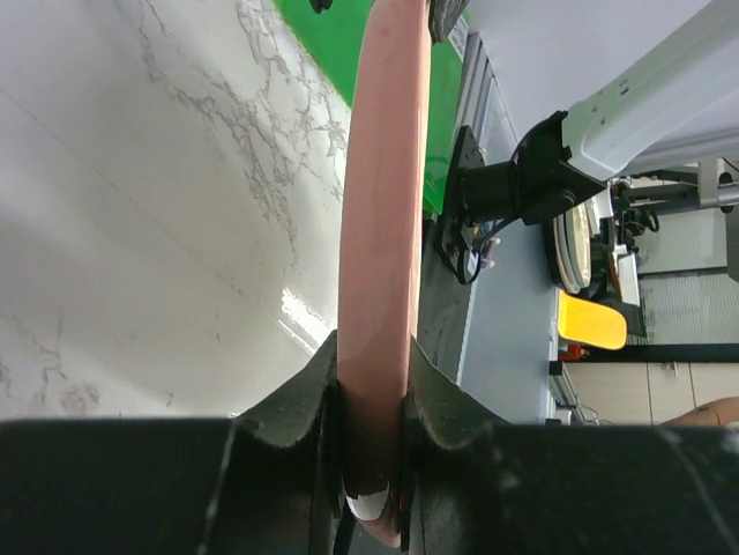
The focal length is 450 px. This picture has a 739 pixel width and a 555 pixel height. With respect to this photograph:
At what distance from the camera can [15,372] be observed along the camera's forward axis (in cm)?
15.4

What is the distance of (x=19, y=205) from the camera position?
0.521 ft

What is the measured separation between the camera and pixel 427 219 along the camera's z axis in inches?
18.13

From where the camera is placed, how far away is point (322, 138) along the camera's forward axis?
31.6 cm

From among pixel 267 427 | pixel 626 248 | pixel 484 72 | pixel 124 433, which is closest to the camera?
pixel 124 433

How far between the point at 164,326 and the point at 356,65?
0.260 m

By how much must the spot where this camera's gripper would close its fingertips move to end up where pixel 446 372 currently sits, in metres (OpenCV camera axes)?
(0.070, 0.073, 0.295)

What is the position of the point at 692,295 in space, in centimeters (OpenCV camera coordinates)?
(268.6, 13.8, 380.6)

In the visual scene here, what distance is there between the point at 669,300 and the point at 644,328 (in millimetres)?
363

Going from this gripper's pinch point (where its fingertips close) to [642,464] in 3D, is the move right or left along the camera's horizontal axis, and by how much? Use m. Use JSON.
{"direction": "right", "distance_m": 0.021}

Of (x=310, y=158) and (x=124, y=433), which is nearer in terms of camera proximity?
(x=124, y=433)

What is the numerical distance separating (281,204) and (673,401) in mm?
4074

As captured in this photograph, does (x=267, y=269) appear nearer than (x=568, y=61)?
Yes

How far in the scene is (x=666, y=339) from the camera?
3.714 m

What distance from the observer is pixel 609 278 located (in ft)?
11.259

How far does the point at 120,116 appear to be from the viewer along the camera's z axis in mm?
193

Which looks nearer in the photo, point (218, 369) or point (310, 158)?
point (218, 369)

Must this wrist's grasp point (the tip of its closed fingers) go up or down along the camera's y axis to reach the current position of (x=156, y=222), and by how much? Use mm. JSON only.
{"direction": "up", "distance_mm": 44}

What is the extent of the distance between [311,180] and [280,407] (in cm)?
23.9

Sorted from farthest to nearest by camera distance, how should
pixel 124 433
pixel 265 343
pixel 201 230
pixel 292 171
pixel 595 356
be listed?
pixel 595 356
pixel 292 171
pixel 265 343
pixel 201 230
pixel 124 433

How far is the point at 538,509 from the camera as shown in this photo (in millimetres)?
30

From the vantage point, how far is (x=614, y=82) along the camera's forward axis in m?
0.377

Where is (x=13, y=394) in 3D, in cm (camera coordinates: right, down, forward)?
(-12.4, 3.9, 15.3)

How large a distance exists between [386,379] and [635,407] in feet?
13.563

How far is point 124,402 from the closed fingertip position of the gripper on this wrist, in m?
0.112

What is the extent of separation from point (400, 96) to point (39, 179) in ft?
0.500

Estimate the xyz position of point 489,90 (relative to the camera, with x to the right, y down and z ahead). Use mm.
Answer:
(171, -285, 683)
